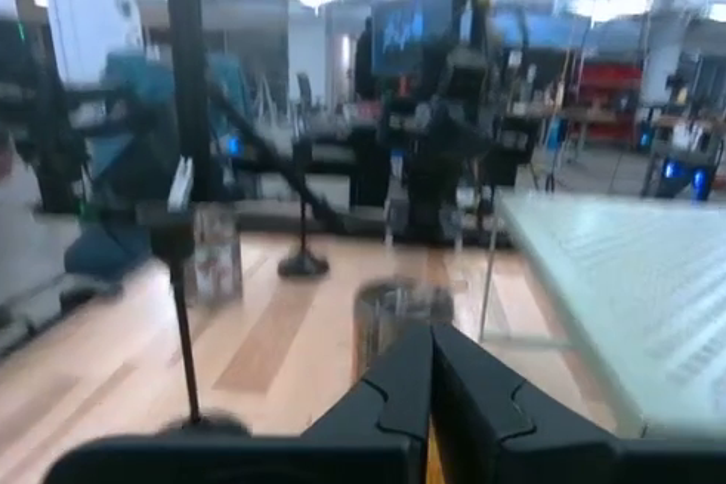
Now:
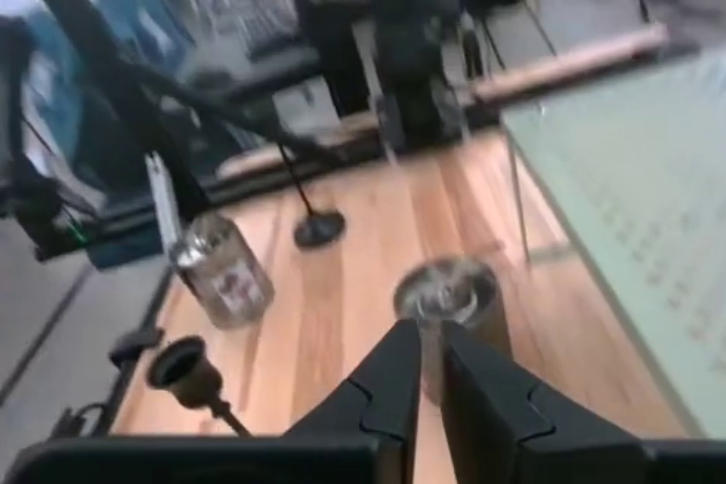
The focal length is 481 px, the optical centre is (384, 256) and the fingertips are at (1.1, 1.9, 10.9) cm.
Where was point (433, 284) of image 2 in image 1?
[395, 292]
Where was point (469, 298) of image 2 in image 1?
[423, 308]
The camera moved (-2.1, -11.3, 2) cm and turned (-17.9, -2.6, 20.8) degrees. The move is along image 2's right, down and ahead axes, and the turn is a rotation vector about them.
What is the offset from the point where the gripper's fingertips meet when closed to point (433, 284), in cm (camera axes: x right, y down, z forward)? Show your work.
In image 1: (395, 292)
Lens distortion: small
Corrected for the turn = (395, 292) rotated by (17.9, 2.6, -20.8) degrees = (402, 132)
Shift in y = 132 - 284 = -152 px
Pixels from centre = 132 - 256 = -124 px
Depth = (focal length × move down - pixels from centre × move ahead) / shift = (481 × (-11.3) - (-124) × 2) / (-152) = (-5435.3 - (-248)) / (-152) = -5187.3 / (-152) = 34.1 cm
Right of the camera = (x - centre x) × depth / focal length = (433 - 384) × 34.1 / 481 = 3.5 cm
Down from the camera = (y - centre y) × depth / focal length = (284 - 256) × 34.1 / 481 = 2.0 cm
From the fingertips = (right, down, depth) - fingertips = (3.5, 2.0, 34.1) - (1.1, 1.9, 10.9) = (2.4, 0.1, 23.2) cm
Would the fingertips close on that exact spot? no
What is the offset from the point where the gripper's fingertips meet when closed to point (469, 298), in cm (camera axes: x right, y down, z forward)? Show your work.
In image 1: (423, 308)
Lens distortion: small
Corrected for the turn = (423, 308) rotated by (17.9, 2.6, -20.8) degrees = (434, 137)
Shift in y = 137 - 298 = -161 px
Pixels from centre = 137 - 256 = -119 px
Depth = (focal length × move down - pixels from centre × move ahead) / shift = (481 × (-11.3) - (-119) × 2) / (-161) = (-5435.3 - (-238)) / (-161) = -5197.3 / (-161) = 32.3 cm
Right of the camera = (x - centre x) × depth / focal length = (469 - 384) × 32.3 / 481 = 5.7 cm
Down from the camera = (y - centre y) × depth / focal length = (298 - 256) × 32.3 / 481 = 2.8 cm
From the fingertips = (right, down, depth) - fingertips = (5.7, 2.8, 32.3) - (1.1, 1.9, 10.9) = (4.6, 0.9, 21.4) cm
Would the fingertips close on that exact spot? no
